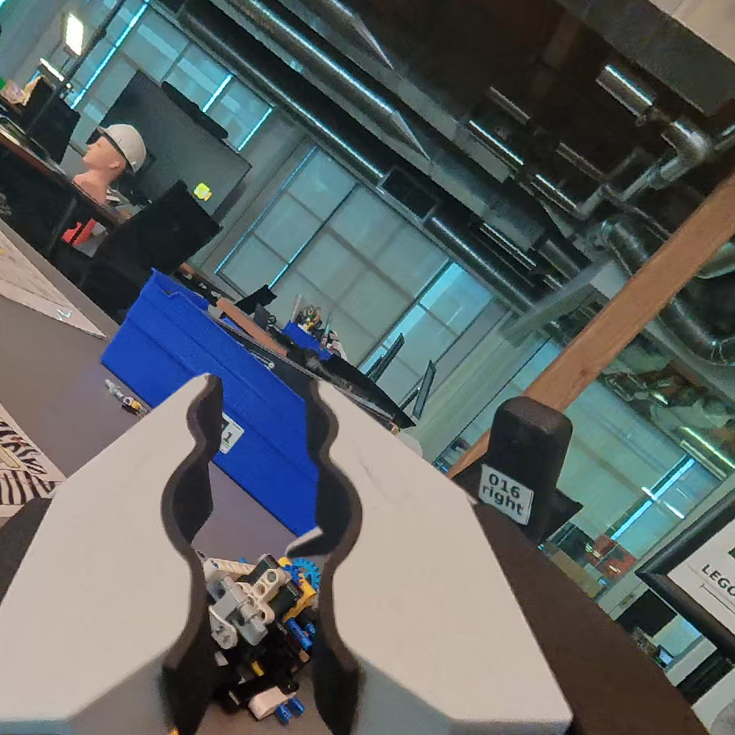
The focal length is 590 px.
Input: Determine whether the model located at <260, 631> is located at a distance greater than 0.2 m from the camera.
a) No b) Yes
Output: b
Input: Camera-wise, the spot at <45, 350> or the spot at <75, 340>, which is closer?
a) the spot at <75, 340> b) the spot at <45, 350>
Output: b
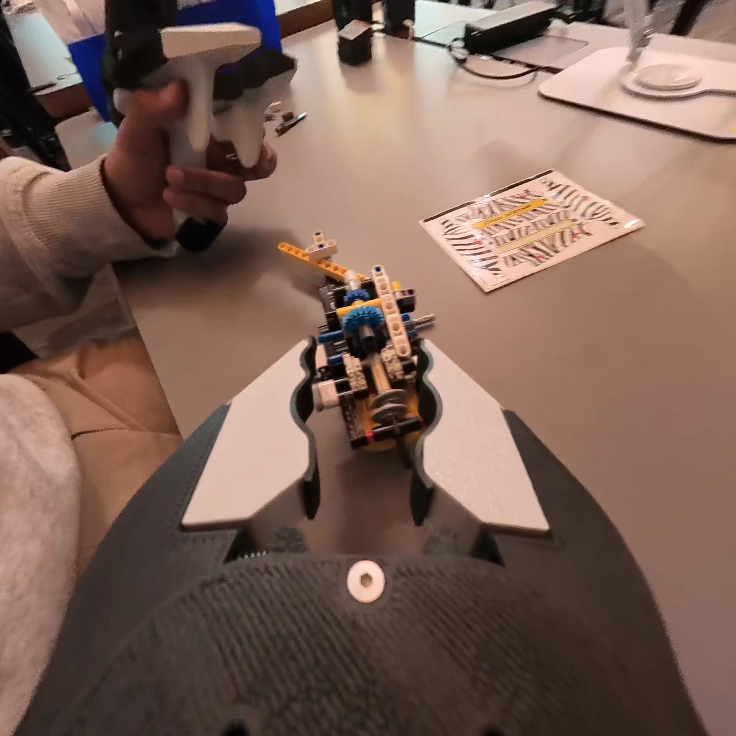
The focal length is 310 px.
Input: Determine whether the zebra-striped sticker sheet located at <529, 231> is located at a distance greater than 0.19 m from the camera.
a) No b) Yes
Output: b
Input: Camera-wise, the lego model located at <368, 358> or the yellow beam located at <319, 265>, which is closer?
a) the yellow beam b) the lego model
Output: b
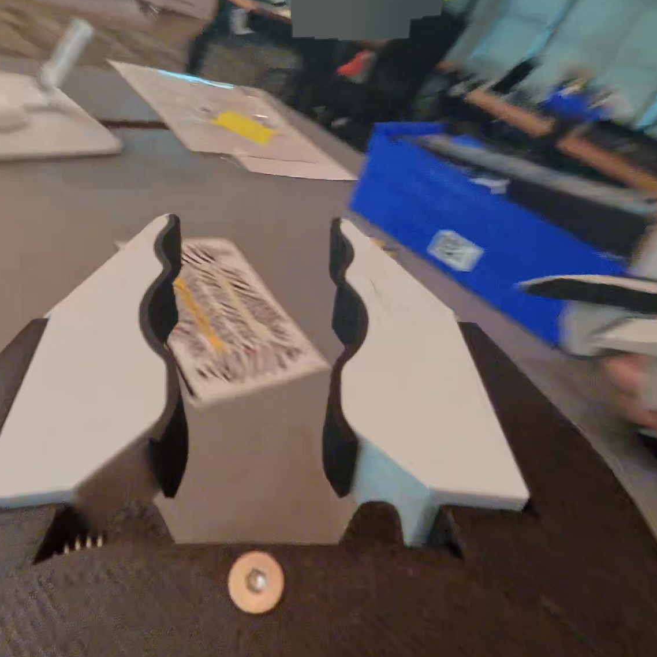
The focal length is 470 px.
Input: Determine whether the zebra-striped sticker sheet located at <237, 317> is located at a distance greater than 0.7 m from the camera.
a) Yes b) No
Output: b
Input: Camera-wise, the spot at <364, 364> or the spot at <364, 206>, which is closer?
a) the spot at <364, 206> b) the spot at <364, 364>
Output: b
